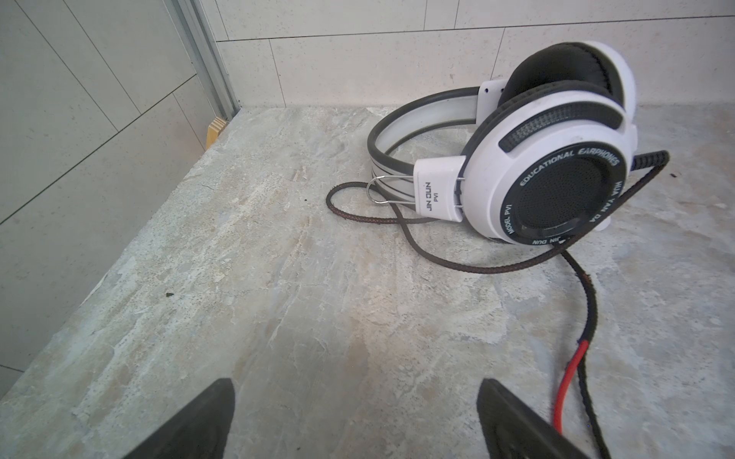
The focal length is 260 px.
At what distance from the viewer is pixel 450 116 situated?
0.986 feet

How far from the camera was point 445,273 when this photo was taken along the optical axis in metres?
0.194

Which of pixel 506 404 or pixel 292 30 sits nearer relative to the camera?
pixel 506 404

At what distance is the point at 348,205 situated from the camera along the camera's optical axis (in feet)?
0.812

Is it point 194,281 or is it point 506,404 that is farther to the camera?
point 194,281

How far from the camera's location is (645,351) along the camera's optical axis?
15.2 cm

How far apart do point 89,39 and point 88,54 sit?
0.013 m

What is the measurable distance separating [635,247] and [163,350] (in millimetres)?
351

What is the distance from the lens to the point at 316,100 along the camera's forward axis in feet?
1.345

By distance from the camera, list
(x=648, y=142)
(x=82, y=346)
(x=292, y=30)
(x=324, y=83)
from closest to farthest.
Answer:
(x=82, y=346)
(x=648, y=142)
(x=292, y=30)
(x=324, y=83)

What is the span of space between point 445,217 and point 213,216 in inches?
8.47

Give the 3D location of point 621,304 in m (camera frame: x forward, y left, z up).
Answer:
(0.170, -0.177, -0.037)

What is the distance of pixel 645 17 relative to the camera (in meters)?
0.293

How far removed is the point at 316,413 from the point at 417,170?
160 mm

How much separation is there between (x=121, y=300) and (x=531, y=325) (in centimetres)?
30.1

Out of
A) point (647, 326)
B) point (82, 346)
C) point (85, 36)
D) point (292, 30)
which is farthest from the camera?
point (292, 30)

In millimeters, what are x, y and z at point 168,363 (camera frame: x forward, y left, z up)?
(170, 123, -73)

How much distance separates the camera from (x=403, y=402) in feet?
0.479

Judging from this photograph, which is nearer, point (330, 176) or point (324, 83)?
point (330, 176)

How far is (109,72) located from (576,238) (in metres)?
0.447

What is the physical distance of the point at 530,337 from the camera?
6.38 inches

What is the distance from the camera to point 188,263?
0.219 metres

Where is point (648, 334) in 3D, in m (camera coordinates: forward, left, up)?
(0.158, -0.182, -0.052)
